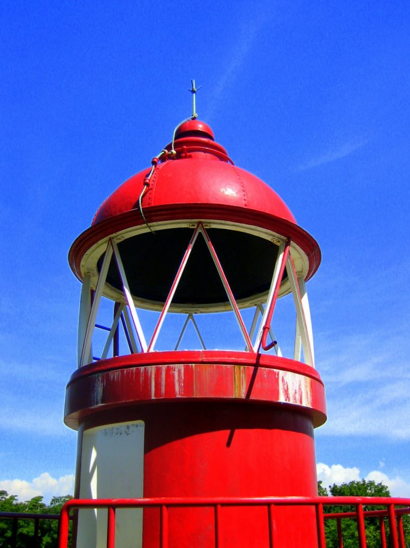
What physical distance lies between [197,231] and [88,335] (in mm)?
3283

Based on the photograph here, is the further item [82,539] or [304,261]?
[304,261]

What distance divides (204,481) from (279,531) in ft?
4.89

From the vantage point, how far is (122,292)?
606 inches

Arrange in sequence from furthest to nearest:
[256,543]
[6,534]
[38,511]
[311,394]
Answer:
1. [38,511]
2. [6,534]
3. [311,394]
4. [256,543]

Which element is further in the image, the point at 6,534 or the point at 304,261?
the point at 6,534

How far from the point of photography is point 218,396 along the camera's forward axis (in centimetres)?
1069

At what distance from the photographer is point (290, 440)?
448 inches

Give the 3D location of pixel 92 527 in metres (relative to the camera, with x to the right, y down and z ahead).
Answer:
(-2.07, 4.64, 11.31)

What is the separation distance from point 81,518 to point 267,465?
373cm

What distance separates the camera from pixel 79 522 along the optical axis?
11630 millimetres

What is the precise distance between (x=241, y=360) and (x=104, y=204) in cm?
503

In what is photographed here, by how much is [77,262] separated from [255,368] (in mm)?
4995

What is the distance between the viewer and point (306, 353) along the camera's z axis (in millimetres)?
13147

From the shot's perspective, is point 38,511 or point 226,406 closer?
point 226,406

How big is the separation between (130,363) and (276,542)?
15.1ft

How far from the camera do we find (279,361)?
37.7 ft

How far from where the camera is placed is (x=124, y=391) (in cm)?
1103

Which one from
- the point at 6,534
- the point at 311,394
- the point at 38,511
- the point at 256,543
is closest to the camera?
the point at 256,543

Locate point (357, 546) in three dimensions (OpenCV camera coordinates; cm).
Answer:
(1229, 2197, 4972)

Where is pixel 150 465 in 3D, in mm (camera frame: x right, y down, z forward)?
(-930, 3270, 10532)

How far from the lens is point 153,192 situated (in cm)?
1277

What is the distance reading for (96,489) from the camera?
11.5 metres
